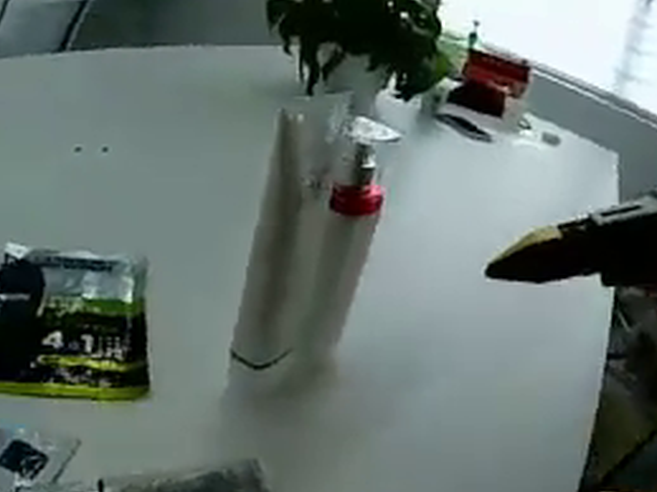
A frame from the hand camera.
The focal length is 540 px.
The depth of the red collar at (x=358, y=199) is 0.311 meters.
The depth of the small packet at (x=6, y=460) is 0.228 meters.
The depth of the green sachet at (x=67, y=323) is 0.332 meters.
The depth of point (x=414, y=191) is 0.739 meters.
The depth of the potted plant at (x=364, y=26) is 0.975 meters.
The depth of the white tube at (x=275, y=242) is 0.267 meters.
